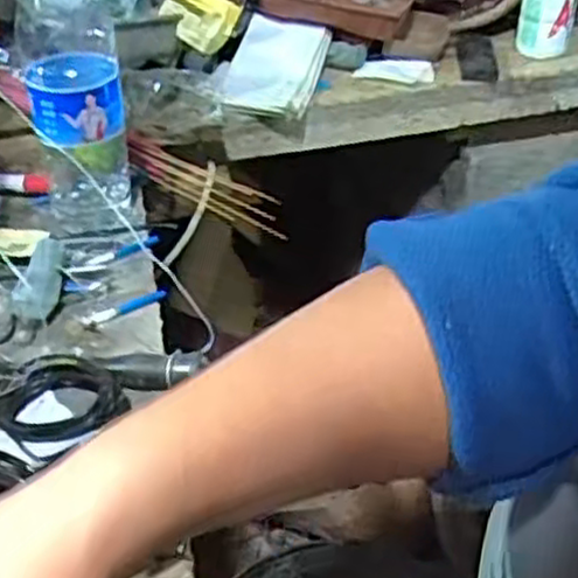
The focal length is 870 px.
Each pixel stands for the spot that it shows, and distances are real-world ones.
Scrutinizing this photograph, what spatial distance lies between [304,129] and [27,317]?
39.1 centimetres

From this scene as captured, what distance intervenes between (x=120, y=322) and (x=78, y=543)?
1.086ft

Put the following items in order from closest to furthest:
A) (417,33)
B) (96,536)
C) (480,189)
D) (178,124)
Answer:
(96,536), (178,124), (417,33), (480,189)

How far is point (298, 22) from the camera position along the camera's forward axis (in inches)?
34.87

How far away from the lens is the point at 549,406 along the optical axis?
0.315m

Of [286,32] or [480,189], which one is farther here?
[480,189]

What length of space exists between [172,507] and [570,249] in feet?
0.543

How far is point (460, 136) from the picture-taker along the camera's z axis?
0.933 m

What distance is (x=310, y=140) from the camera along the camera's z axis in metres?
0.881

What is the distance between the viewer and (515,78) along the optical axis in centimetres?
87.4

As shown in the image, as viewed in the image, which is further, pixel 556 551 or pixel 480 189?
pixel 480 189

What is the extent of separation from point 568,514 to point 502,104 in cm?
57.9

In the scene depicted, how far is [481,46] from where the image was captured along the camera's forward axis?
0.894 meters

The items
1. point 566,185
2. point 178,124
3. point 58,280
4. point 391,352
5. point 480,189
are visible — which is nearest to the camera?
point 391,352

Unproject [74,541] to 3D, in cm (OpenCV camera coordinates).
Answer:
(-6.6, 7.7, 25.8)

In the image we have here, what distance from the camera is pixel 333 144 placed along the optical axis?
89.2 centimetres

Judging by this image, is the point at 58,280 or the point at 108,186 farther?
the point at 108,186

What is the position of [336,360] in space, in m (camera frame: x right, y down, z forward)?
(0.016, 0.026, 0.312)

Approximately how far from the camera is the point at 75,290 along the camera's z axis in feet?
1.998

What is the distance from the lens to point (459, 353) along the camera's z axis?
30.2cm

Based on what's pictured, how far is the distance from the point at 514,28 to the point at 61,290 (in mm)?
558

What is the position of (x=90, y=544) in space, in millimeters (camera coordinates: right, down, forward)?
(-61, 78, 259)
